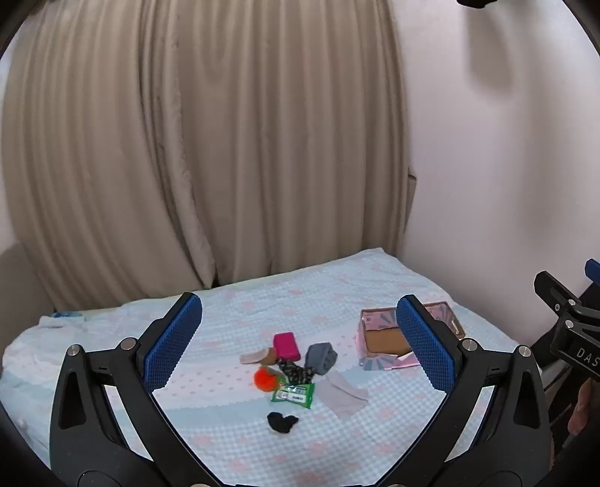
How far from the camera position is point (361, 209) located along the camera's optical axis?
116.5 cm

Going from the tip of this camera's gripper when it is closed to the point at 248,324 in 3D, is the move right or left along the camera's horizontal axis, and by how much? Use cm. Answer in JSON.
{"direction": "left", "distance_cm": 18.1}

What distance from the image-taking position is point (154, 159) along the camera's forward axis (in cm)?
74.9

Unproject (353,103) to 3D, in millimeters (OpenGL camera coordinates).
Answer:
(252, 596, -933)

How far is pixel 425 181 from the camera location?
3.352 ft

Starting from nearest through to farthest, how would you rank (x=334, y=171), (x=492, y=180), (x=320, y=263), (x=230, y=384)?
(x=230, y=384) < (x=492, y=180) < (x=334, y=171) < (x=320, y=263)

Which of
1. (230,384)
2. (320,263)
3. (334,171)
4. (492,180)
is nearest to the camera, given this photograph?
(230,384)

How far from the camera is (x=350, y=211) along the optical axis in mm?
1150

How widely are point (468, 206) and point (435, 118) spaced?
1.427 ft

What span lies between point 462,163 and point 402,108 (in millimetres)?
417

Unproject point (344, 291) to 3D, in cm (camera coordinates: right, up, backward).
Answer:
(18.4, -24.1, -91.2)

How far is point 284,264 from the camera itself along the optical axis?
1138 mm

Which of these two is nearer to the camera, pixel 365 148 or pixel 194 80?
pixel 194 80

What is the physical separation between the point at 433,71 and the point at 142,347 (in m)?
1.25

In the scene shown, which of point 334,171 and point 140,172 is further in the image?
point 334,171

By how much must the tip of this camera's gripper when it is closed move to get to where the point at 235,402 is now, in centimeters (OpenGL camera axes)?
(-17.3, -43.1, -35.7)

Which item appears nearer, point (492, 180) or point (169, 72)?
point (169, 72)

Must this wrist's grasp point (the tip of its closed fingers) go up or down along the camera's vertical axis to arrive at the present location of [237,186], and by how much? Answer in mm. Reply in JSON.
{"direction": "up", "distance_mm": 214}

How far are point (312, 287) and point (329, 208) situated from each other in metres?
0.38

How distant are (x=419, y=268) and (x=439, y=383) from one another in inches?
49.81

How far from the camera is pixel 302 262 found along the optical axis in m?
1.19

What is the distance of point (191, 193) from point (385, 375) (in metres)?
0.92

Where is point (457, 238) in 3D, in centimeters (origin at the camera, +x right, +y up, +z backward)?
(73.3, -3.0, -88.9)

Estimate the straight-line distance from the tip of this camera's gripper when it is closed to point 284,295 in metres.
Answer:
0.79

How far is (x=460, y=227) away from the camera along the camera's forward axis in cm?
86.5

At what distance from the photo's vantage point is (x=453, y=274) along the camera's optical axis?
927 millimetres

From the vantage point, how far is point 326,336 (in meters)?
0.72
